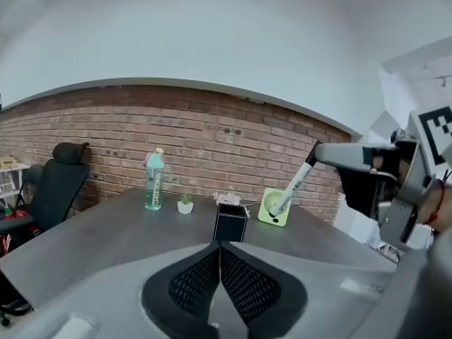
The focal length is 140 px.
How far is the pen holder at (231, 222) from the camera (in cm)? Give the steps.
True span ≈ 9.1 cm
Opposite edges: (215, 221), (246, 226)
Span in the image = √((246 - 215)² + (226 - 221)²) = 31 px
Distance = focal length × true span / span in the image = 140 × 9.1 / 31 = 41.1 cm
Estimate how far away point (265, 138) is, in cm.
88.8
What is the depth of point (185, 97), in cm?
78.9
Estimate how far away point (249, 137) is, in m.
0.875
